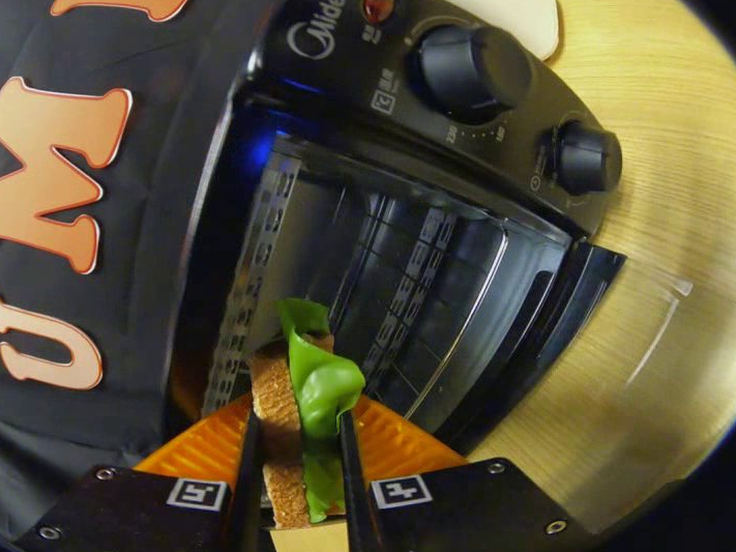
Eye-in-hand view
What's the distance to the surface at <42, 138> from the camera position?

The camera is 29.6 cm from the surface at <42, 138>.

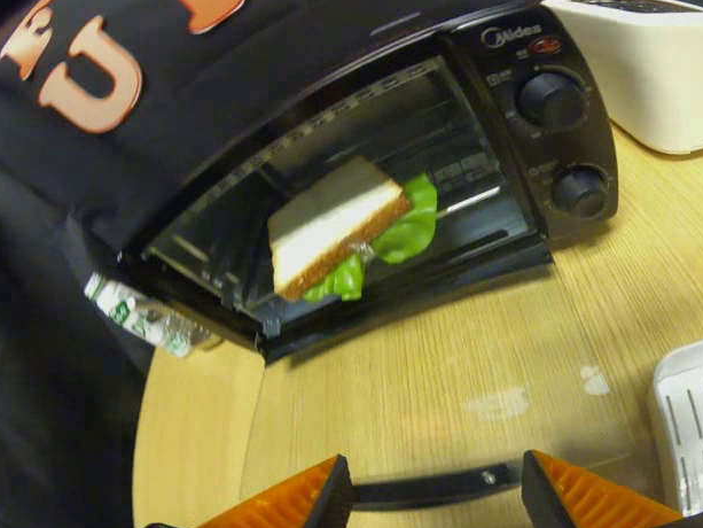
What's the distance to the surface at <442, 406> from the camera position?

The camera is 23.4 cm from the surface at <442, 406>.

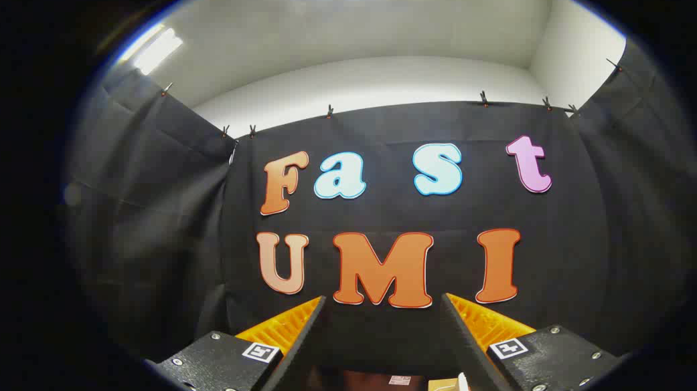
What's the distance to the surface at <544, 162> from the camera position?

The camera is 59.7 cm from the surface at <544, 162>.

